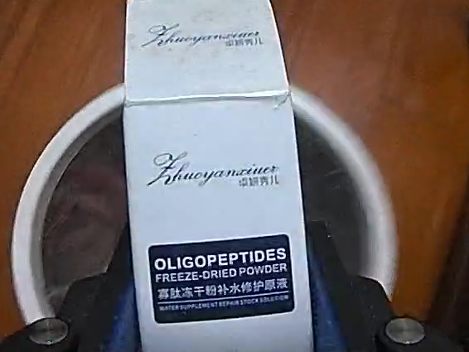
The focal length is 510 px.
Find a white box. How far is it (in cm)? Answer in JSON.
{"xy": [207, 117], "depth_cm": 10.3}
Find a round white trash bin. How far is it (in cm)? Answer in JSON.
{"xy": [69, 225], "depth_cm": 36.0}
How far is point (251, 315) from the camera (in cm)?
9.4
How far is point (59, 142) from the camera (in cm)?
32.3
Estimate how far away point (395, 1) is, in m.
0.68
